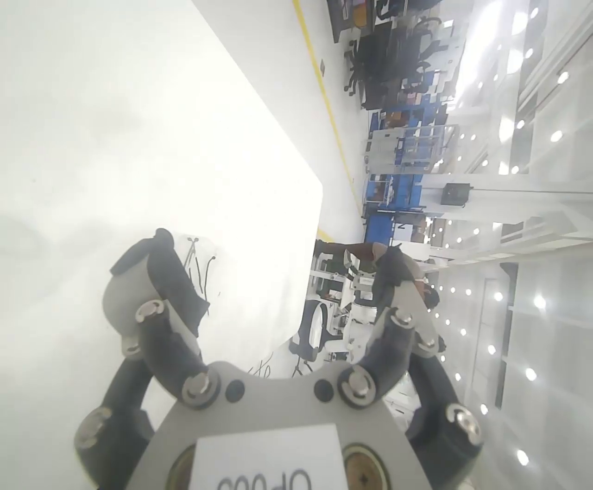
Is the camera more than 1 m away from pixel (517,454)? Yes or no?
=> Yes
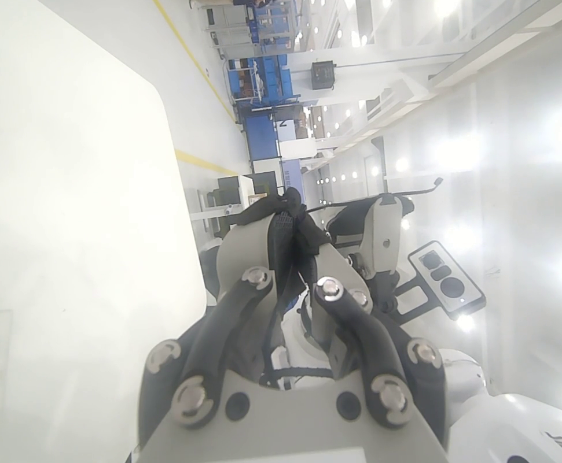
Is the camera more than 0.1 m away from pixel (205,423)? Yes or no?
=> No
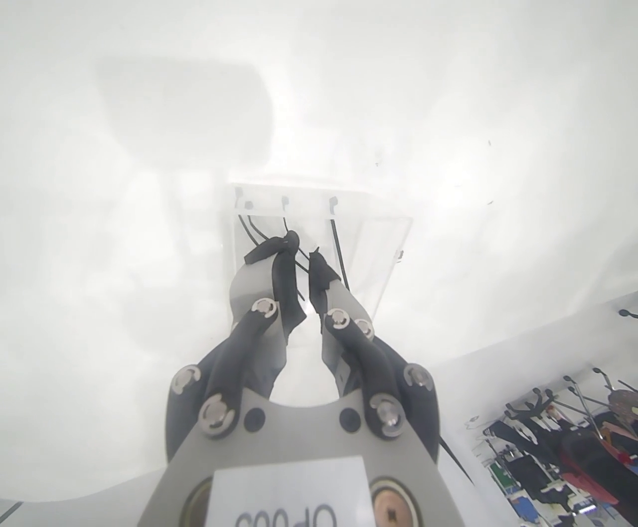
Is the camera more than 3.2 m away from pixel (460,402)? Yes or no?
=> No
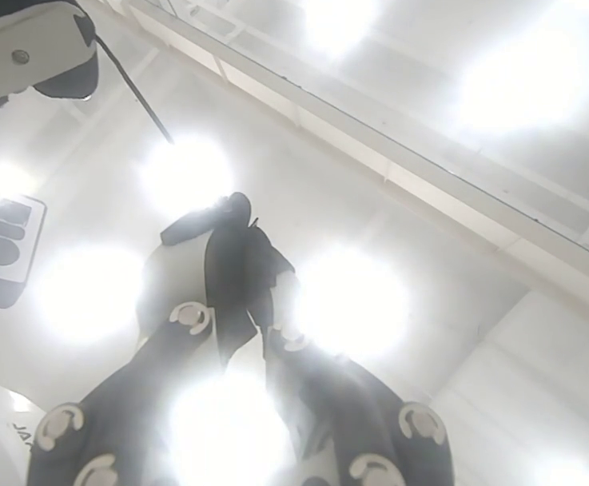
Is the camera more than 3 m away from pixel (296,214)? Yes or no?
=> Yes
